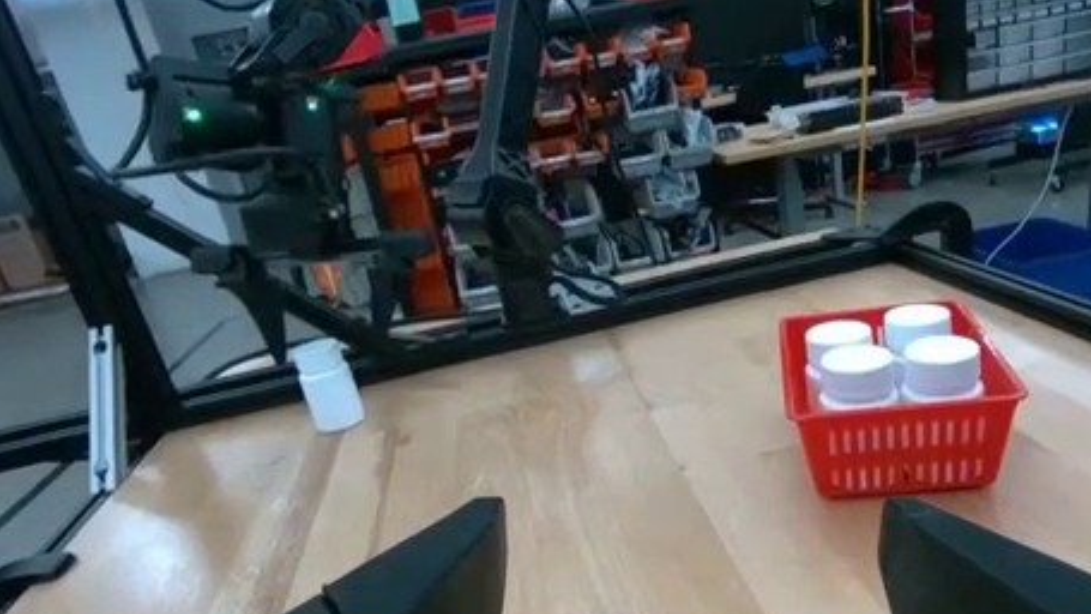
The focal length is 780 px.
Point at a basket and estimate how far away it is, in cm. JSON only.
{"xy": [907, 449], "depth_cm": 39.2}
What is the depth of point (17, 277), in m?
4.771
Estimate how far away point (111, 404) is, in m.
0.648
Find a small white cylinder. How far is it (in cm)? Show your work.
Pixel: (938, 356)
Opposite edges: (905, 366), (979, 366)
Size in the image = 979 - 905 = 74 px
Real size ≈ 3.5 cm
Depth = focal length * real size / size in the image = 780 * 3.5 / 74 = 36.9 cm
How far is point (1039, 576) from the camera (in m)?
0.077
